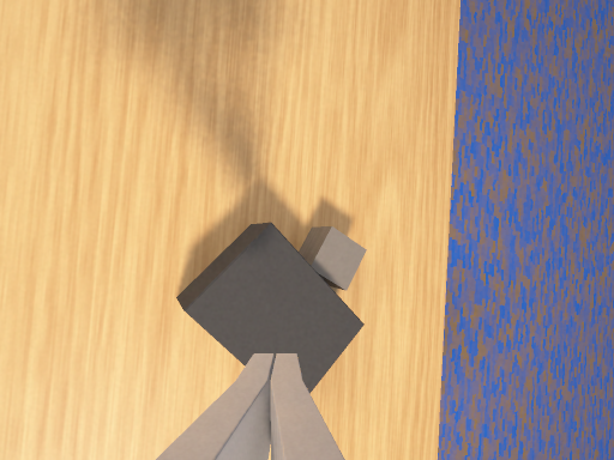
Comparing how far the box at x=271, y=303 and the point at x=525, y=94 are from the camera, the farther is the point at x=525, y=94.
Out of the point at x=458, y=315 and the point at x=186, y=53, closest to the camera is the point at x=186, y=53.
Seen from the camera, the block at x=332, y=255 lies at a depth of 23 centimeters.
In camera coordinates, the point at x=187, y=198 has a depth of 22 centimeters.
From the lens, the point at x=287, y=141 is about 25 centimeters away.
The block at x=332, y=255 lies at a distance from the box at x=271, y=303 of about 5 centimeters.
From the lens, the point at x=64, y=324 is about 20 centimeters away.
